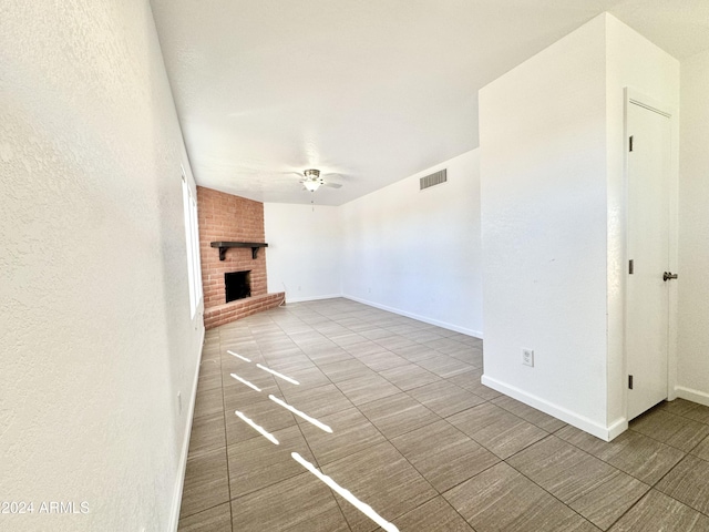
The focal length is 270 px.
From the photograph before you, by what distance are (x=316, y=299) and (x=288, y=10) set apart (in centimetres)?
602

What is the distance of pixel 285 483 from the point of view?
1477 mm

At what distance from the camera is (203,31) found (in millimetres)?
1563

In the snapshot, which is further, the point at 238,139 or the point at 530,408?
the point at 238,139

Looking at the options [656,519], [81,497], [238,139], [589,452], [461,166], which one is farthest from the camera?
[461,166]

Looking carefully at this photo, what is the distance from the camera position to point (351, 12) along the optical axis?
1473 mm

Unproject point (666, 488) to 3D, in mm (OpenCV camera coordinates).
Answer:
(1553, 1106, 1365)

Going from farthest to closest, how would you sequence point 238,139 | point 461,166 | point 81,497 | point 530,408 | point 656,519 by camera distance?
point 461,166 > point 238,139 > point 530,408 > point 656,519 > point 81,497

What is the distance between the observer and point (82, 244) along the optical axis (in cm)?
63

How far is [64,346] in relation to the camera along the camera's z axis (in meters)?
0.53

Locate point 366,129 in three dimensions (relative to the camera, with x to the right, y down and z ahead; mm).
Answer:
(120, -1411, 2828)

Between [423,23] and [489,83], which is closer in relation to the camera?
[423,23]

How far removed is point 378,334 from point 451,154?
2.72m

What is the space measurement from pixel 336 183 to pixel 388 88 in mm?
2648

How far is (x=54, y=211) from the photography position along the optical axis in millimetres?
528

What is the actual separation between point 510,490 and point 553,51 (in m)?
2.63

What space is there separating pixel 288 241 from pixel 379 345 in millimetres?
4061

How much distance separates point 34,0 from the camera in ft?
1.67

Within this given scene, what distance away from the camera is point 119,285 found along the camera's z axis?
83cm

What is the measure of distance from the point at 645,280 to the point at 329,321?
13.0ft

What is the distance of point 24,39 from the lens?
48 cm

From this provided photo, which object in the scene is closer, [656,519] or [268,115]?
[656,519]

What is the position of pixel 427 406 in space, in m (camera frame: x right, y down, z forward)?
(0.57, 1.11, 2.16)
